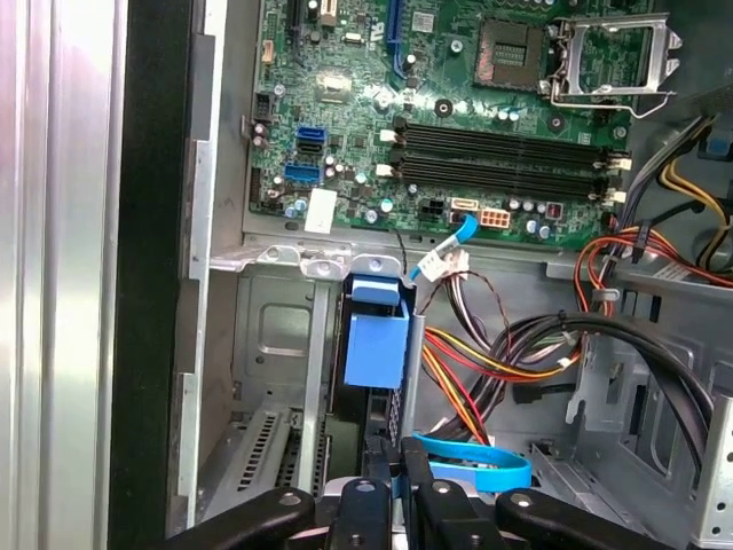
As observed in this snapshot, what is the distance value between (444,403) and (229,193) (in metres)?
0.20

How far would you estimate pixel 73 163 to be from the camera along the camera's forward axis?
0.996ft

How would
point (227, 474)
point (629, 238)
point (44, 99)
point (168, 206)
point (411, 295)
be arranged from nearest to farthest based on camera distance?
1. point (168, 206)
2. point (411, 295)
3. point (227, 474)
4. point (629, 238)
5. point (44, 99)

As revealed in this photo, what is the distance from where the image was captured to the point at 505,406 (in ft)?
1.09

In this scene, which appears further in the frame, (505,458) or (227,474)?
(227,474)

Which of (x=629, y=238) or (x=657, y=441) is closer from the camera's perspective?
(x=629, y=238)

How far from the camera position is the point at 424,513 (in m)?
0.10

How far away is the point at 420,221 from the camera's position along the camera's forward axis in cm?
29.6

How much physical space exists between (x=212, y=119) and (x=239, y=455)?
18.2cm

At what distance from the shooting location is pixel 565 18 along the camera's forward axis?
28.4cm

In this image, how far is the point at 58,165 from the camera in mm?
303

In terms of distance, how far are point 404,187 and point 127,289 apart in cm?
19.2

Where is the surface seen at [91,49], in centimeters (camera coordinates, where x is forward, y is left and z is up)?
(29.6, 18.2, 15.3)

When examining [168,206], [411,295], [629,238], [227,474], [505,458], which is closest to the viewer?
[168,206]

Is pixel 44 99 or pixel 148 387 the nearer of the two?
pixel 148 387

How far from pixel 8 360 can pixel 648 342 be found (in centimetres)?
41.0

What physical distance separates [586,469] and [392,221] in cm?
21.6

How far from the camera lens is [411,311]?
0.568 feet

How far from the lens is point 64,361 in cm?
31.9

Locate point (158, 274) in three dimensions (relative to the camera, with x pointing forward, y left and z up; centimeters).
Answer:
(14.0, 6.5, 0.2)

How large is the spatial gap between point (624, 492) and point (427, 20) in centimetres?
31.3

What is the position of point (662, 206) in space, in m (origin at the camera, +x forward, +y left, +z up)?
(0.314, -0.207, 0.052)

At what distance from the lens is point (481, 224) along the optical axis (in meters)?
0.29
